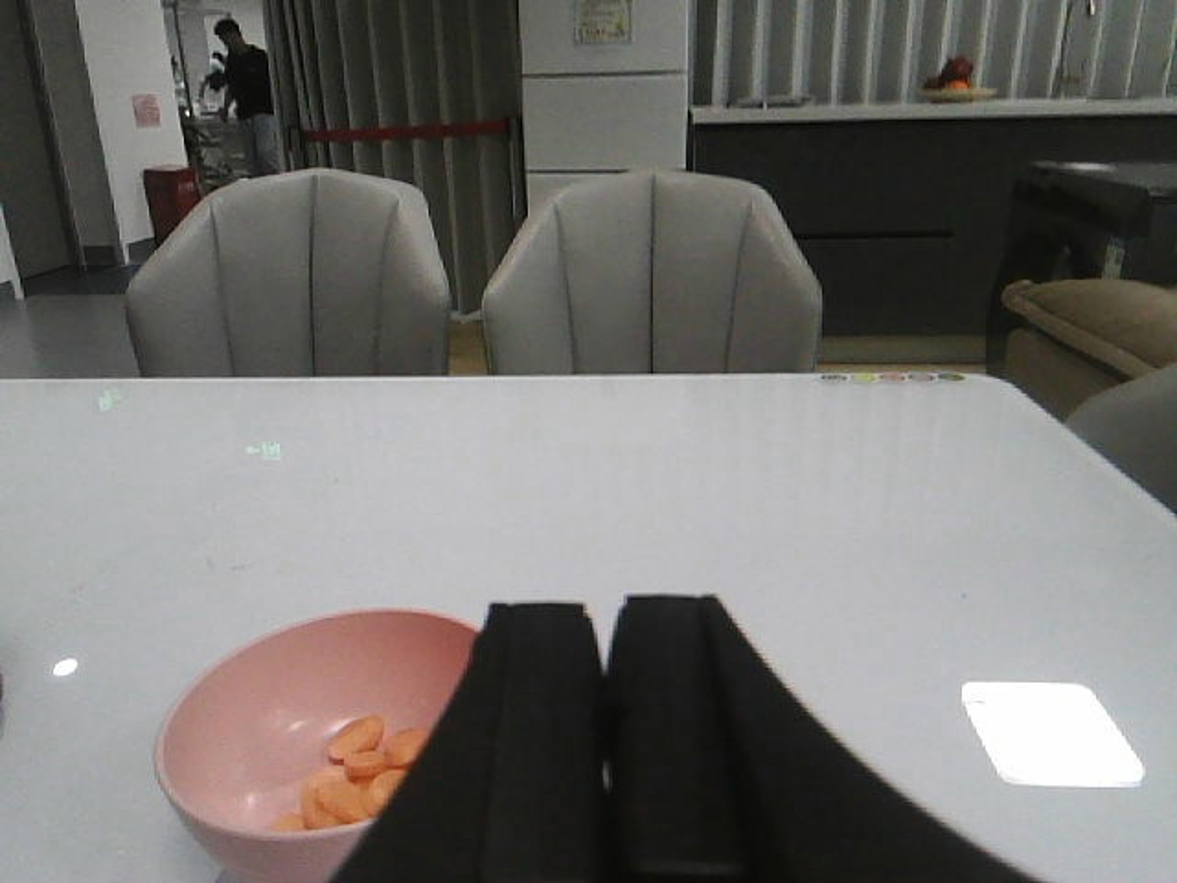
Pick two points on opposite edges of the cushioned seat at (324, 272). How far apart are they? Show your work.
Physical size ≈ 41.7 cm
Opposite edges: (138, 274), (443, 271)
Size in pixels = √((443 - 138)² + (274 - 271)²) = 305 px
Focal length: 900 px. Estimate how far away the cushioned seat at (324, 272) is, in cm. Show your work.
Distance = focal length · physical size / size in pixels = 900 · 41.7 / 305 = 123.0 cm
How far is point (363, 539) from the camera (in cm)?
60.9
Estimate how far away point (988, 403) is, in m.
0.804
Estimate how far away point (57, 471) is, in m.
0.736
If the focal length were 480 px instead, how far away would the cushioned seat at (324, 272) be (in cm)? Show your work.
Distance = focal length · physical size / size in pixels = 480 · 41.7 / 305 = 65.6 cm
